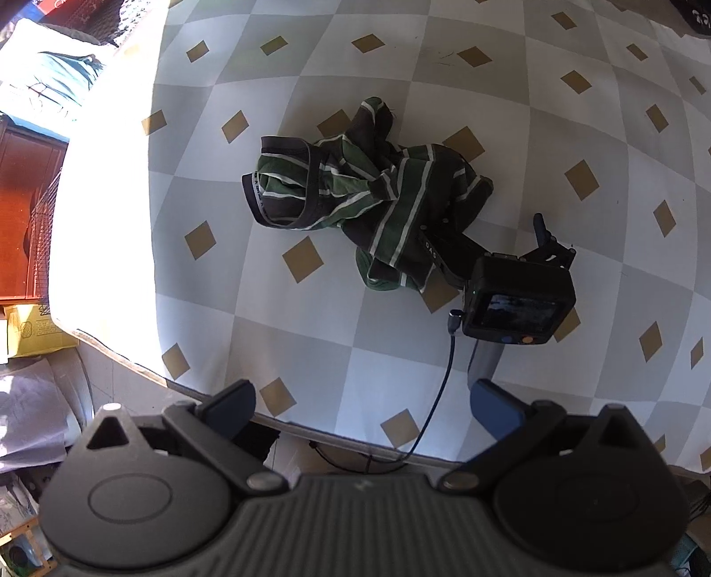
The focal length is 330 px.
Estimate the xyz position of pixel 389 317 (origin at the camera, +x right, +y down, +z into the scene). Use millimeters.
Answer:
(33, 13, 405)

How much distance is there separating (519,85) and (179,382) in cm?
68.4

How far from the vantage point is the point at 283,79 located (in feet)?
1.382

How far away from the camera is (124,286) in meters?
0.446

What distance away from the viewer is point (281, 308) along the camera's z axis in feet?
1.397

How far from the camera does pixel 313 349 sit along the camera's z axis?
1.386 feet

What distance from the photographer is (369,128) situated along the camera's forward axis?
347mm

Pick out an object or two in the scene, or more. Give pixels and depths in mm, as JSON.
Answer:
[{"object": "table", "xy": [111, 249], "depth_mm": 433}]

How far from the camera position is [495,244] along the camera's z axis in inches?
14.96

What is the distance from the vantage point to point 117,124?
414mm

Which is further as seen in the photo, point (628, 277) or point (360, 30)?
point (360, 30)

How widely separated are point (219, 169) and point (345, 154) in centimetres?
22.8

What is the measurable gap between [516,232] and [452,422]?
256mm

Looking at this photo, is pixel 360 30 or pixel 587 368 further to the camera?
pixel 360 30

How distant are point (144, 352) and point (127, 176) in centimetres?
29.6

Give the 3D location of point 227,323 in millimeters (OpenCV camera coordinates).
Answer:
(-191, 24, 441)

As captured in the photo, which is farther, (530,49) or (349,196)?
(530,49)

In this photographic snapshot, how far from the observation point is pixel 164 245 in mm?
436
